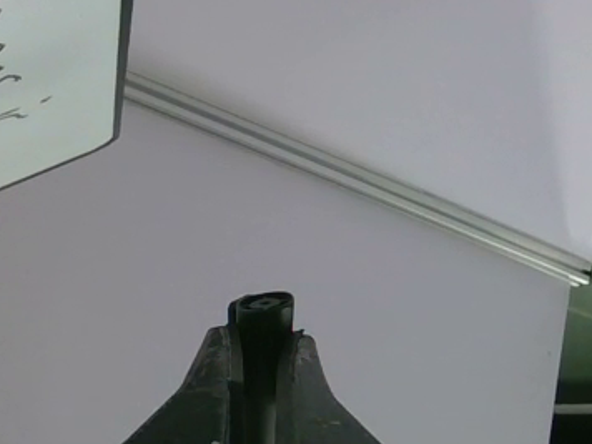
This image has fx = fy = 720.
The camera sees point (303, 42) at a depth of 30.6 inches.
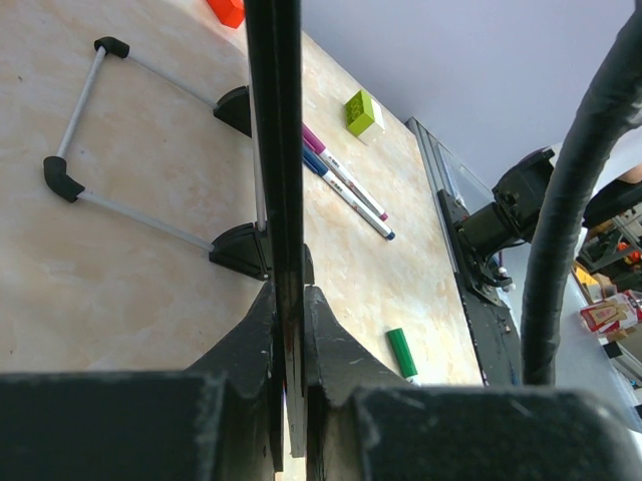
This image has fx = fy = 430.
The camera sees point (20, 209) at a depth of 7.6 inches.
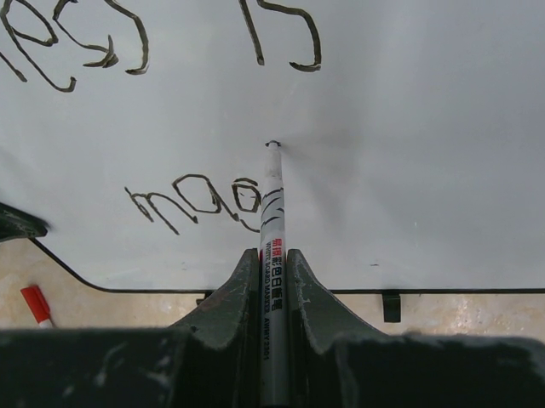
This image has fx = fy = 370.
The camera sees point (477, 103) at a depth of 6.1 inches.
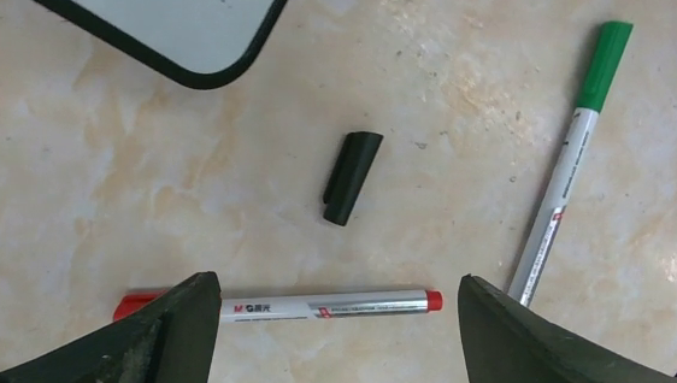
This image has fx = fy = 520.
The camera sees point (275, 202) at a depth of 8.9 inches.
